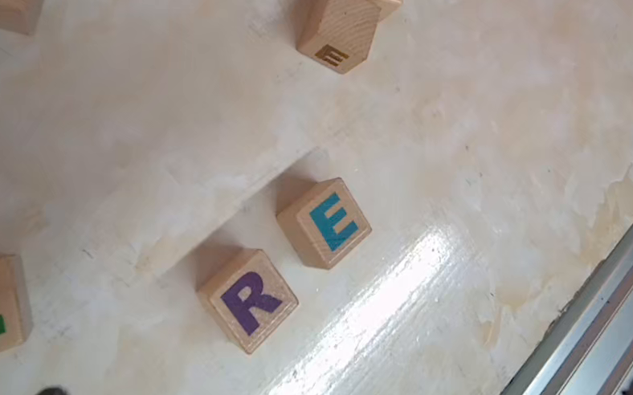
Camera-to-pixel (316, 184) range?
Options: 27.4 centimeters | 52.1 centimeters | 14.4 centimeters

27.4 centimeters

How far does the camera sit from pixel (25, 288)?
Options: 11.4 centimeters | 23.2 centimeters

23.2 centimeters

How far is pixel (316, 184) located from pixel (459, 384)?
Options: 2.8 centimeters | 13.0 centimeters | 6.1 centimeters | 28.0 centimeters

13.0 centimeters

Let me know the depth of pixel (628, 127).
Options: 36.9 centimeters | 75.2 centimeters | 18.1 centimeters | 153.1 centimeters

36.9 centimeters

